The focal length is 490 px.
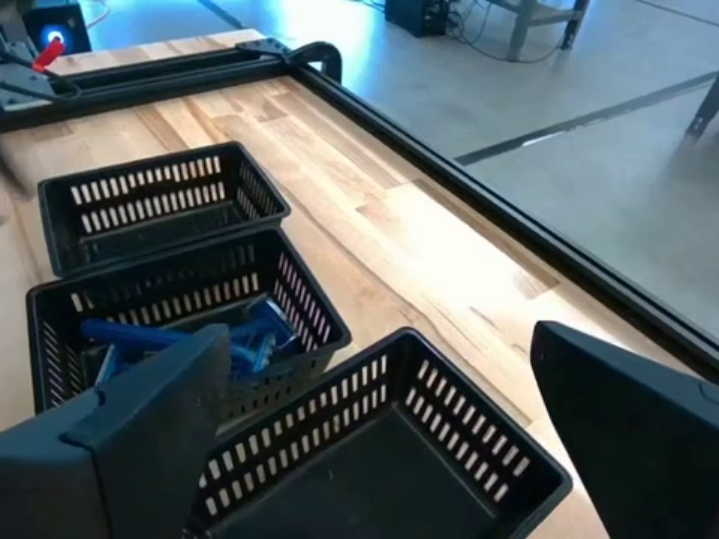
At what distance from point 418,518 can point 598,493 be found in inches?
7.25

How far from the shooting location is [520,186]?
2060mm

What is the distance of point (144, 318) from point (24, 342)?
0.08m

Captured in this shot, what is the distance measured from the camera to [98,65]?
0.60 meters

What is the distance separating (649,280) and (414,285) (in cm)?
161.6

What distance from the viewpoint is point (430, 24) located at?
3.27m

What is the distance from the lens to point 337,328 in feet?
0.89

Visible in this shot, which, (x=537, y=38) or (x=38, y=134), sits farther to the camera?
(x=537, y=38)

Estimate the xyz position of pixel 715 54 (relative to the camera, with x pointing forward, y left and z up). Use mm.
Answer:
(3467, -2512, 1519)

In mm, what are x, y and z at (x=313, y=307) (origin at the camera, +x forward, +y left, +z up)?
(295, 28, -23)

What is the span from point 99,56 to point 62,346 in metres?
0.51

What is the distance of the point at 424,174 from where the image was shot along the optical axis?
0.49 m

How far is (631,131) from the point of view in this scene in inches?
98.94

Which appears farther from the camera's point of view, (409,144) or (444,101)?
(444,101)

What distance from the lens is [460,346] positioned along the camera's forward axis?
33.7cm

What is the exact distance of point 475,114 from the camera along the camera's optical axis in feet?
8.25

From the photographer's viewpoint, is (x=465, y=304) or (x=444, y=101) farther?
(x=444, y=101)
